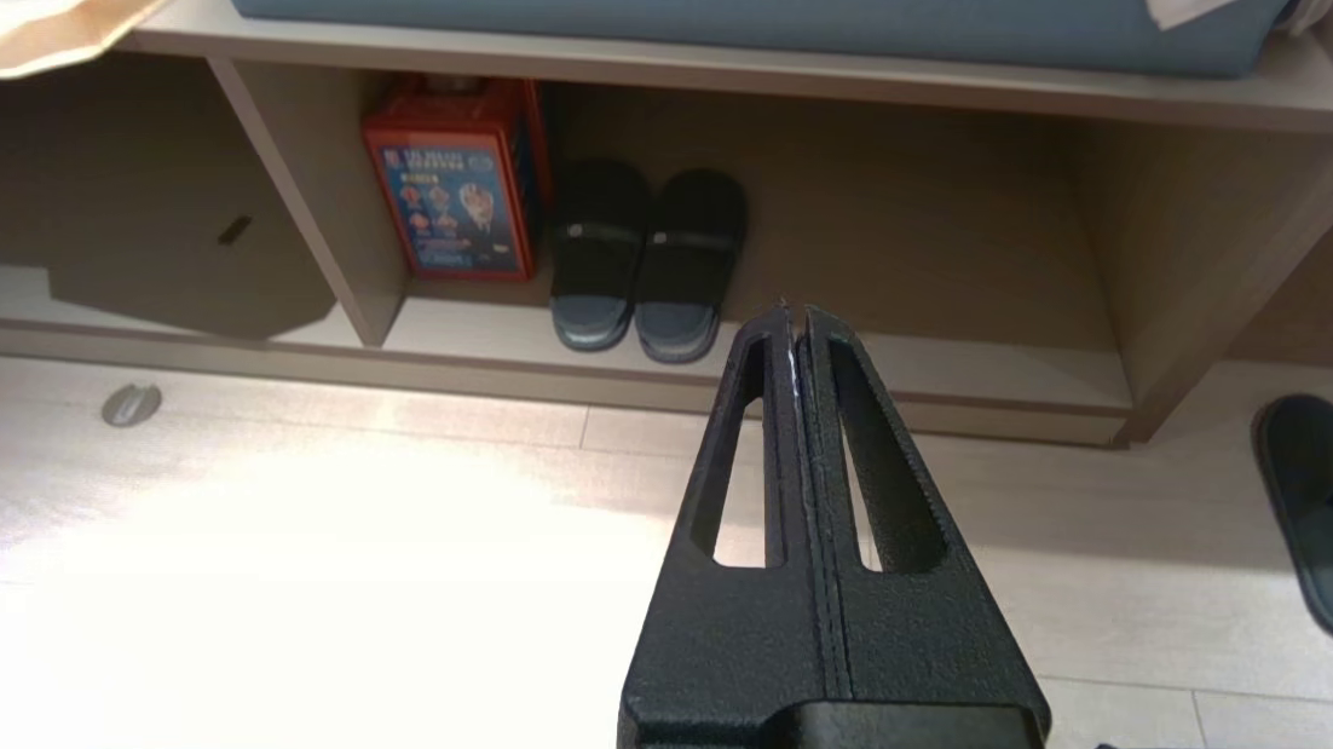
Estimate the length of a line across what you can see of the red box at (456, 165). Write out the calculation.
True span ≈ 19.7 cm
Edge pixels: (456, 93), (456, 277)
Apparent span = 277 - 93 = 184 px
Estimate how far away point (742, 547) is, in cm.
73.5
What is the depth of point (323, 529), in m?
0.777
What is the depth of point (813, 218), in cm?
94.3
